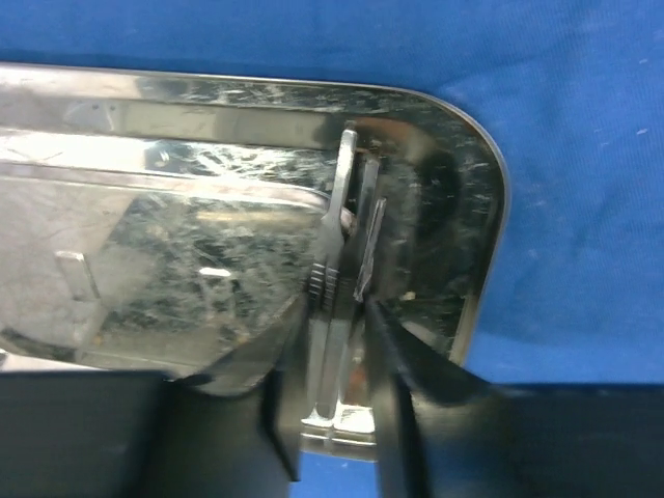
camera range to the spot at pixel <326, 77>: 104 mm
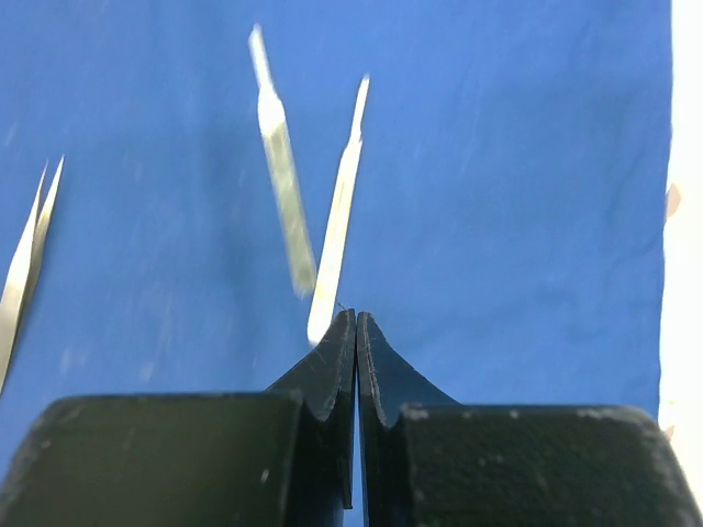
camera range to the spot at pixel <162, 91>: 195 mm
